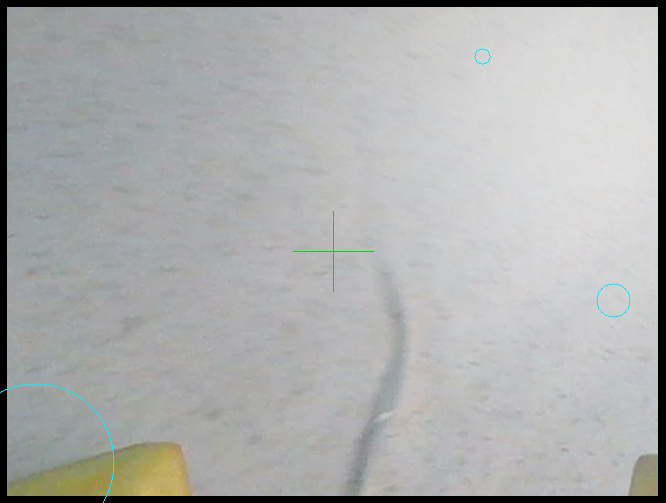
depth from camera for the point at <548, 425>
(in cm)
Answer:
Its depth is about 31.6 cm.
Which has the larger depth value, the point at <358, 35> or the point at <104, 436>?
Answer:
I think the point at <358, 35>.
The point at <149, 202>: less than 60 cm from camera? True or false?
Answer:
True
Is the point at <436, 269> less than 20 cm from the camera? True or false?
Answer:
False
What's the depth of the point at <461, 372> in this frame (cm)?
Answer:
I'd say 31.3 cm.
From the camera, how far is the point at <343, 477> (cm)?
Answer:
It's roughly 28.5 cm from the lens.
